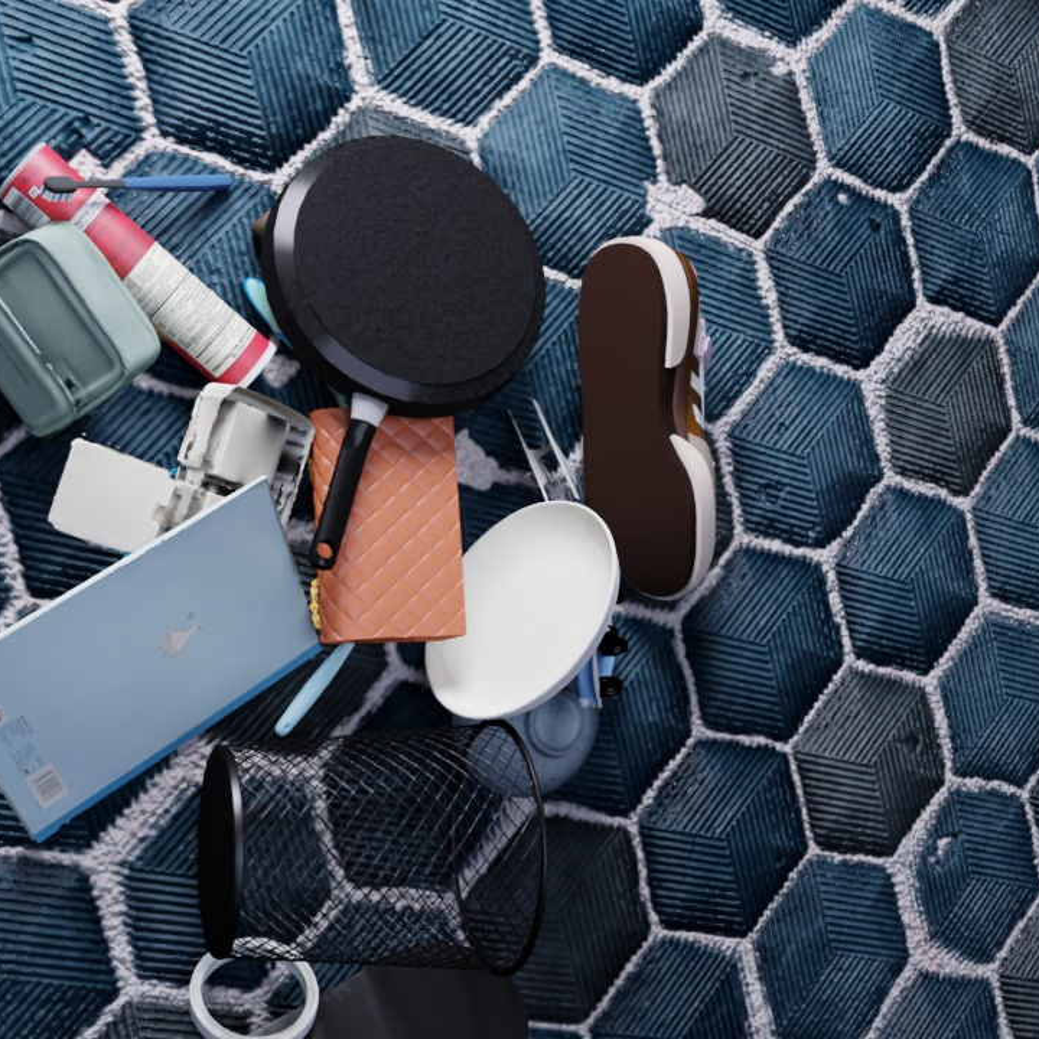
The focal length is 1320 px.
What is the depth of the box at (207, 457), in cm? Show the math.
Edges: (55, 490), (311, 447)
Real size across the view: about 18.1 cm
Apparent size = sqrt((311 - 55)^2 + (490 - 447)^2) = 260 px
Distance from the camera = focal length * real size / apparent size = 1320 * 18.1 / 260 = 91.9 cm
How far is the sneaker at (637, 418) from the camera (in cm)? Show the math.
Edges: (632, 237), (657, 599)
Real size across the view: about 30.2 cm
Apparent size = sqrt((657 - 632)^2 + (599 - 237)^2) = 363 px
Distance from the camera = focal length * real size / apparent size = 1320 * 30.2 / 363 = 109.8 cm
